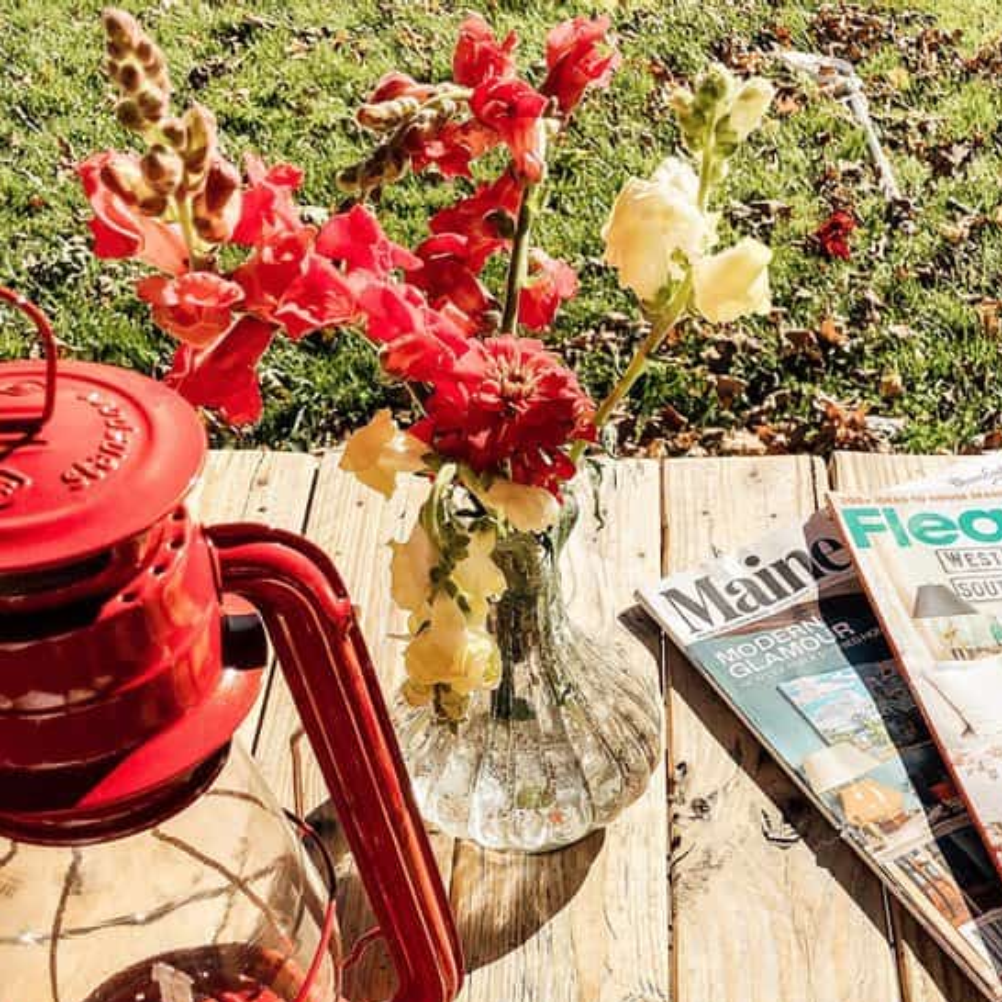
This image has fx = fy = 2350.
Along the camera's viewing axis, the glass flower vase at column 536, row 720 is 94.3 cm out.
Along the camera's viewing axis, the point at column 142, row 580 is 64.6 cm out.
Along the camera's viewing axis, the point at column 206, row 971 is 83.4 cm out.
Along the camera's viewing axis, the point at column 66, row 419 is 63.9 cm out.
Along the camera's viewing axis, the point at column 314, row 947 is 84.7 cm out.
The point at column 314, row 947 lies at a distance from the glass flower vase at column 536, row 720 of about 14.7 cm.
